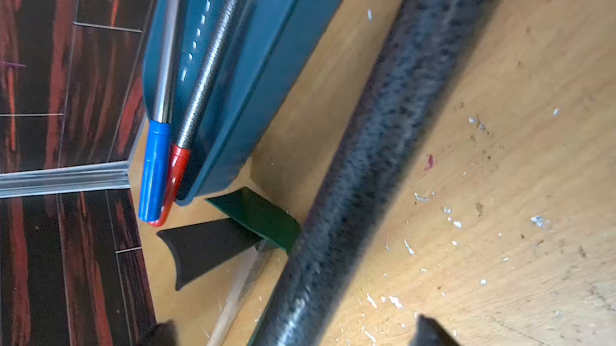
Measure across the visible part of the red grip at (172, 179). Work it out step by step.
True size: about 10.3 cm
Opposite edges: (158, 226), (182, 148)
Size in pixels = sqrt((182 - 158)^2 + (226 - 148)^2) = 82 px
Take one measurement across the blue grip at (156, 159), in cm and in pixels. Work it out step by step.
True size: about 11.0 cm
Opposite edges: (149, 222), (161, 123)
Size in pixels = sqrt((161 - 149)^2 + (222 - 123)^2) = 100 px
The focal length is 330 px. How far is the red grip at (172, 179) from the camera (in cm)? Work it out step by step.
Distance = focal length * true size / size in pixels = 330 * 10.3 / 82 = 41.5 cm
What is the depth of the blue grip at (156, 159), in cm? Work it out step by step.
Distance = focal length * true size / size in pixels = 330 * 11.0 / 100 = 36.3 cm
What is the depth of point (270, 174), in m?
0.391
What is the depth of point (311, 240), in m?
0.112
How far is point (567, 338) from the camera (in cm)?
18.2
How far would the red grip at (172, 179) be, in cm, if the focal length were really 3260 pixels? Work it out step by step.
Distance = focal length * true size / size in pixels = 3260 * 10.3 / 82 = 409.5 cm
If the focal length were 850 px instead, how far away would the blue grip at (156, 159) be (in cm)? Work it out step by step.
Distance = focal length * true size / size in pixels = 850 * 11.0 / 100 = 93.5 cm
